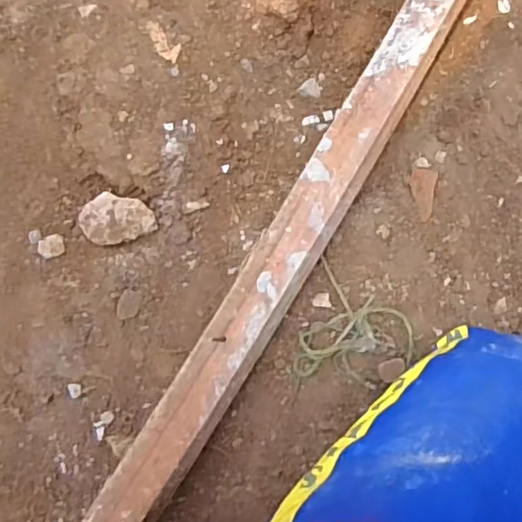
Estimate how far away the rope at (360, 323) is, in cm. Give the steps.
Endpoints: (327, 260), (292, 373)
Real size ≈ 14.0 cm
Apparent size = √((327 - 292)² + (373 - 260)²) = 118 px
Focal length ≈ 580 px
Depth = focal length · real size / apparent size = 580 · 14.0 / 118 = 68.8 cm
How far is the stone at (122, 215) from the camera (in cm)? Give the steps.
Endpoints: (76, 220), (157, 220)
Real size ≈ 9.0 cm
Apparent size = 157 - 76 = 81 px
Depth = focal length · real size / apparent size = 580 · 9.0 / 81 = 64.4 cm
